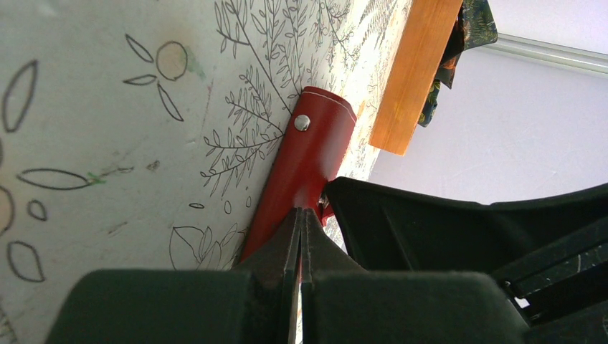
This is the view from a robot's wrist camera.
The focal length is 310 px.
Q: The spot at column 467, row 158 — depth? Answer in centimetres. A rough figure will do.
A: Approximately 63 centimetres.
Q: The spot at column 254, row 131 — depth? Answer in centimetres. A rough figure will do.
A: Approximately 11 centimetres.
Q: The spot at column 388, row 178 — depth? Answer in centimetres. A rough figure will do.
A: Approximately 65 centimetres.
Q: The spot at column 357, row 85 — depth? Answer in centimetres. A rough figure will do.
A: Approximately 23 centimetres.
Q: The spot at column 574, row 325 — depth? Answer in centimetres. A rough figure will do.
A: Approximately 8 centimetres.
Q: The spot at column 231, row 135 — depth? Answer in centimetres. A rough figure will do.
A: Approximately 9 centimetres.
